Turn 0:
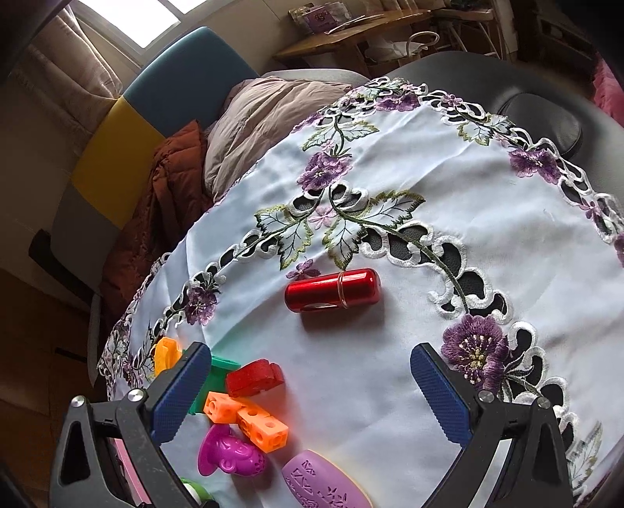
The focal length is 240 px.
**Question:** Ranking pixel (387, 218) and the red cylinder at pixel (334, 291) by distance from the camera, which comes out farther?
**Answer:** Pixel (387, 218).

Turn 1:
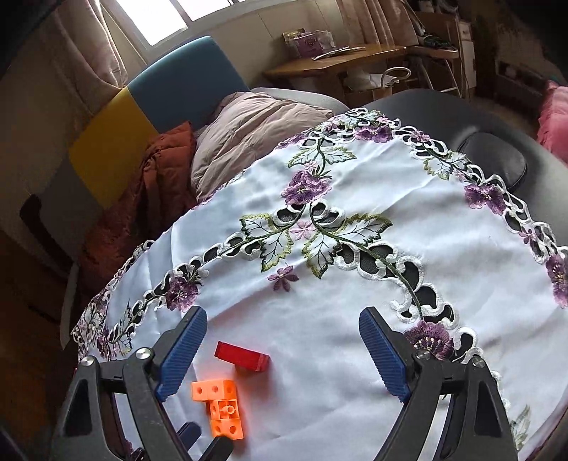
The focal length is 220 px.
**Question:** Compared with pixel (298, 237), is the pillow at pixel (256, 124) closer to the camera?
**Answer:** Nope.

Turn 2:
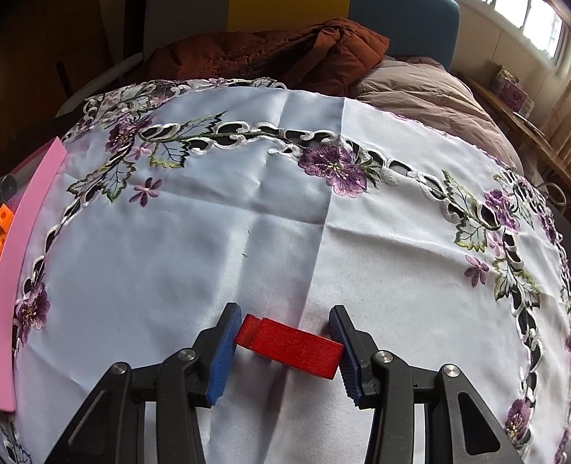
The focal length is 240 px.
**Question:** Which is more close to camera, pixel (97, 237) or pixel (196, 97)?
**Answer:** Pixel (97, 237).

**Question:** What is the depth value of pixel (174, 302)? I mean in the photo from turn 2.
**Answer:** Around 0.117 meters.

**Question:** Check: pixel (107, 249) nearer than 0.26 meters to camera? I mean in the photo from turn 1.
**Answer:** Nope.

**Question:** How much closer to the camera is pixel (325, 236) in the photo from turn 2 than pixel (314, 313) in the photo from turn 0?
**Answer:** 0.041 meters.

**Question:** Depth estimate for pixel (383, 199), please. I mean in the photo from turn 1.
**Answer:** Around 0.212 meters.

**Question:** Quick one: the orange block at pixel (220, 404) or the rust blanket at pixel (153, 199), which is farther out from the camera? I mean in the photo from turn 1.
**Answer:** The rust blanket.

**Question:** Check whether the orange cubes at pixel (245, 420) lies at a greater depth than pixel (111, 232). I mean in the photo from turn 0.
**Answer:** Nope.

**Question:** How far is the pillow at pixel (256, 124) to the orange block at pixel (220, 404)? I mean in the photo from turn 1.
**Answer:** Around 0.491 meters.

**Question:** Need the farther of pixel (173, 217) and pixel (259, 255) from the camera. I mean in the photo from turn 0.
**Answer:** Pixel (173, 217).

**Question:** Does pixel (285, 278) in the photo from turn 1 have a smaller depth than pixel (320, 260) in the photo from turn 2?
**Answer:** Nope.

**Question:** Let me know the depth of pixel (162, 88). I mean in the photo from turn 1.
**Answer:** Around 0.539 meters.

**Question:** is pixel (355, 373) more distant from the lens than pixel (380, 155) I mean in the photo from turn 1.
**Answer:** Nope.

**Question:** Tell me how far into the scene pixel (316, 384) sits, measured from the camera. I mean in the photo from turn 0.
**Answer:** Around 0.163 meters.

